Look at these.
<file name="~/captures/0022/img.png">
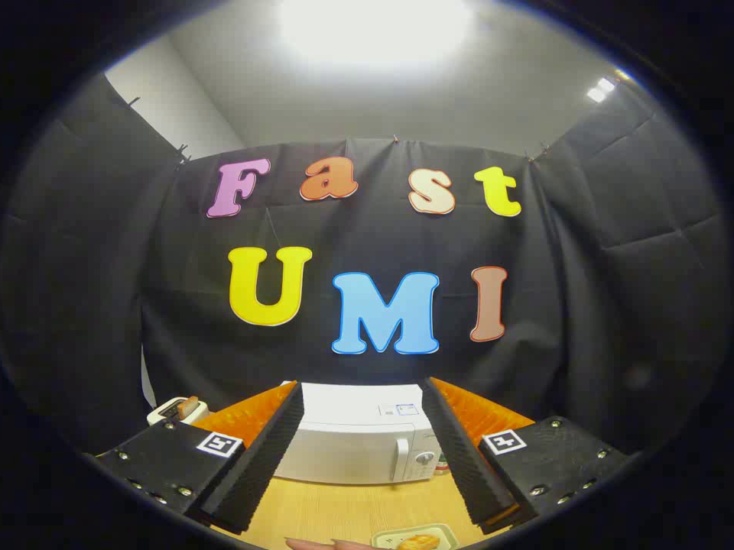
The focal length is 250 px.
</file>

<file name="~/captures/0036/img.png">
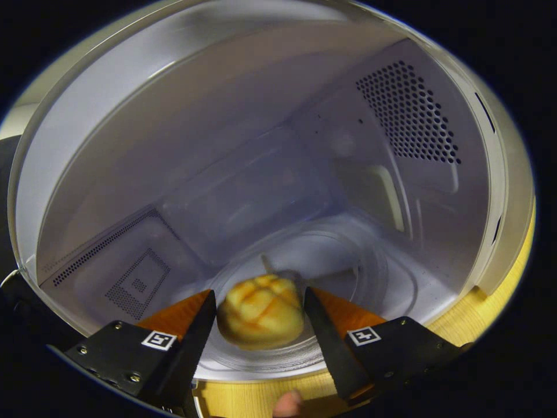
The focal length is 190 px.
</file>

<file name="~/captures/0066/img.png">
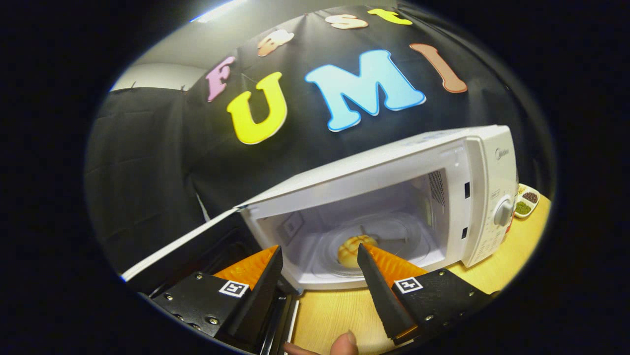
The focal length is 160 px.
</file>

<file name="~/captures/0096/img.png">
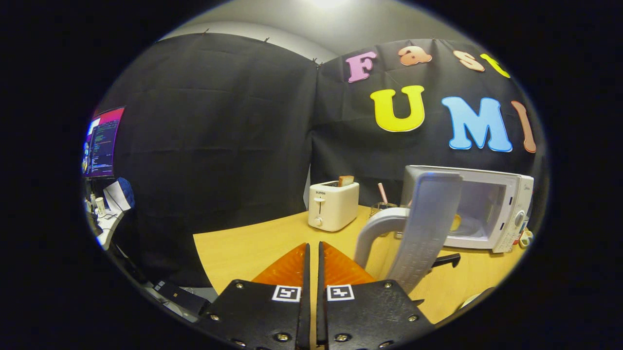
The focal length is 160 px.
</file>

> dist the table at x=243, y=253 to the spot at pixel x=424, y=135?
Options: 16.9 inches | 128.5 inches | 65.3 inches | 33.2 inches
33.2 inches
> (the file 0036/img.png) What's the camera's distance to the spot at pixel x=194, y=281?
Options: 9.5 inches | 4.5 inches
9.5 inches
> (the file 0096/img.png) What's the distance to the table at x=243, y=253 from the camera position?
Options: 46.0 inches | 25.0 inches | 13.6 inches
13.6 inches
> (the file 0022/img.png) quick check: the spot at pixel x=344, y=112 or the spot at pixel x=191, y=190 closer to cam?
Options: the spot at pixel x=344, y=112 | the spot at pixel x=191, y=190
the spot at pixel x=191, y=190
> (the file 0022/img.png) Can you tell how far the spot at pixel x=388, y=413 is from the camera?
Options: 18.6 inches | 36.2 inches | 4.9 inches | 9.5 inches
18.6 inches
